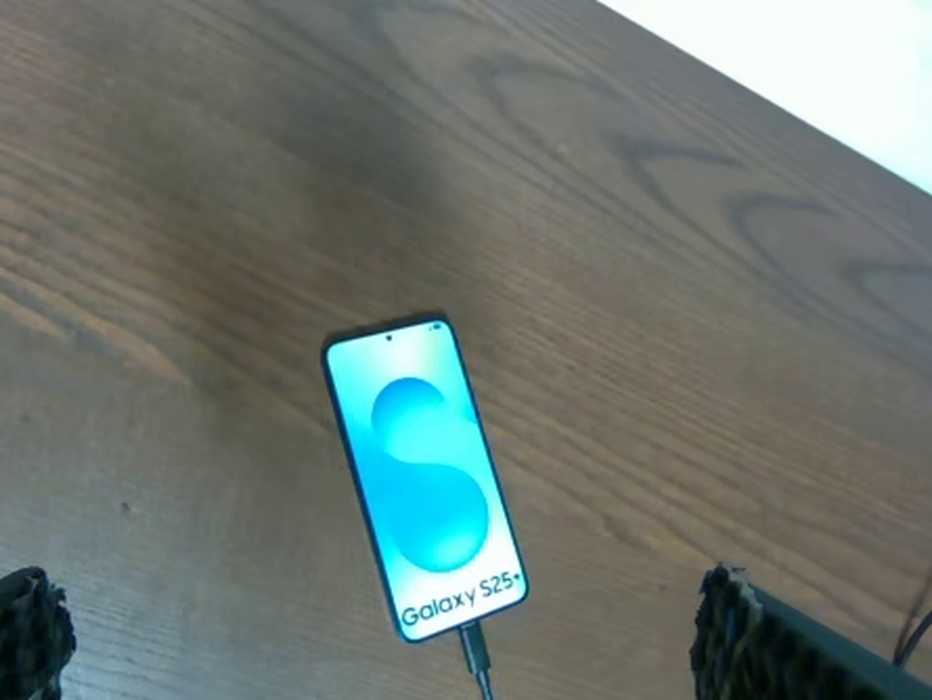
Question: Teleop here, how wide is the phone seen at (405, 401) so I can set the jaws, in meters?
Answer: 0.076 meters

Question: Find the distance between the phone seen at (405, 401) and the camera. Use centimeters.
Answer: 36.0 centimeters

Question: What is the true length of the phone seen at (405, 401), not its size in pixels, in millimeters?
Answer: 162 millimeters

